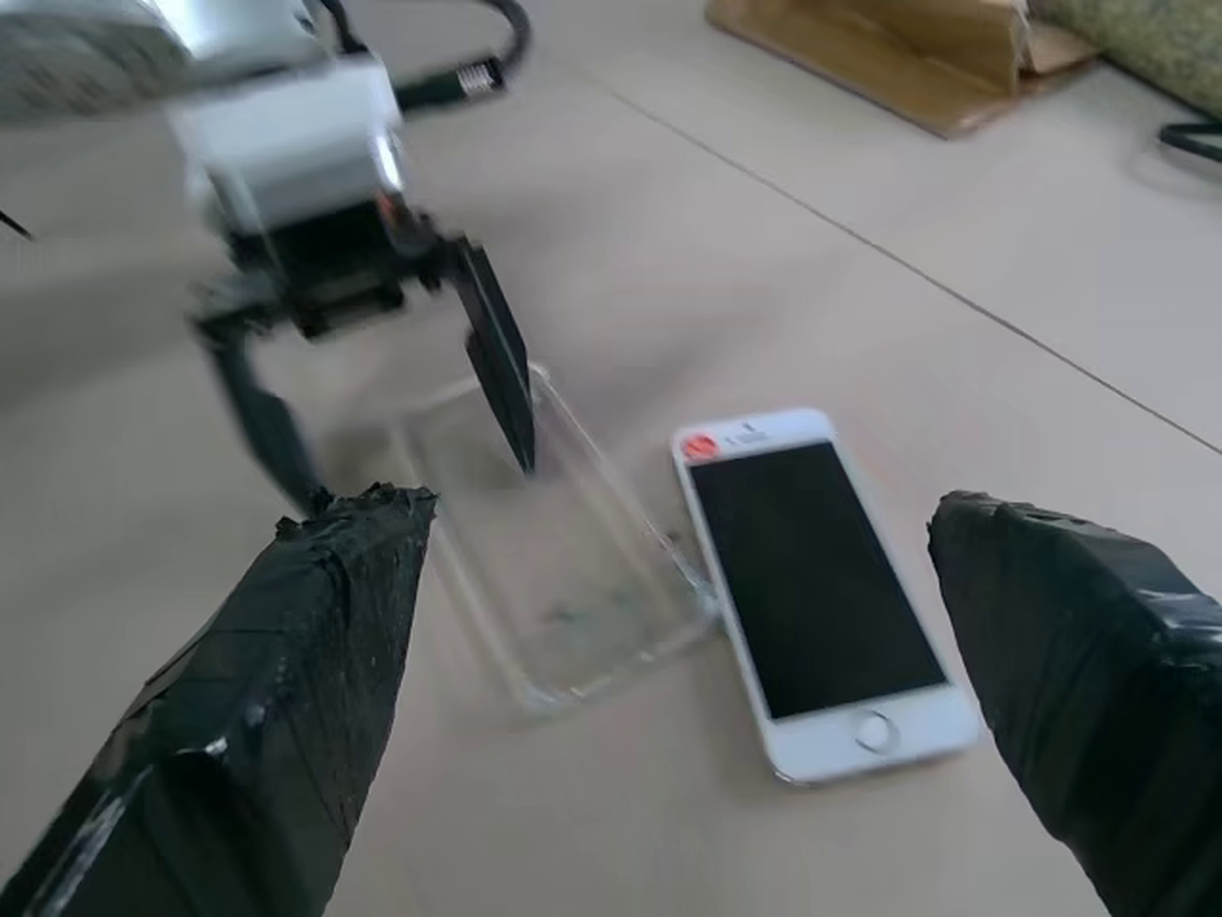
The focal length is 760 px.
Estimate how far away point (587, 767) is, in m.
0.19
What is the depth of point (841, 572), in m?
0.22
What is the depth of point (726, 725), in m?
0.20
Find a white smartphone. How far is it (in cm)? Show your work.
Position in the image: (820, 589)
Edge pixels: (725, 620), (892, 566)
Size in the image = √((892 - 725)² + (620 - 566)²) = 176 px
Actual size ≈ 5.3 cm
Distance = focal length × actual size / size in the image = 760 × 5.3 / 176 = 22.9 cm
